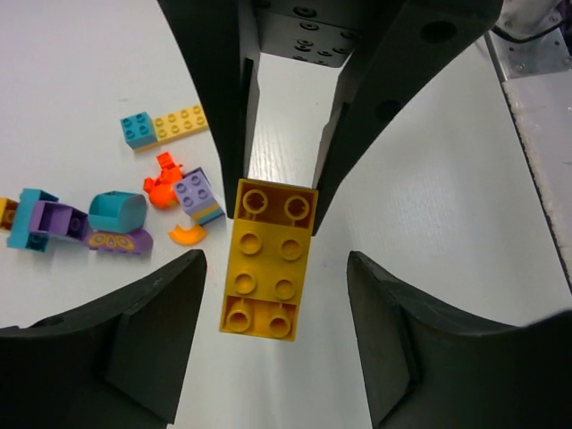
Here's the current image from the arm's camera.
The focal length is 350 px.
How far is the yellow lego near (268, 268) from the metal rail near (534, 59)? Reply in plain English.
Best guess: 19.8 in.
Is the yellow lego near (268, 268)'s width under 2.7 in? Answer yes or no.
Yes
Figure out the length of the yellow lego near (268, 268). Reply in plain English.
2.5 in end to end.
For a two-finger grasp, how wide is the lilac brick near (198, 196)? Reply in plain English.
Around 1.3 in, I'd say.
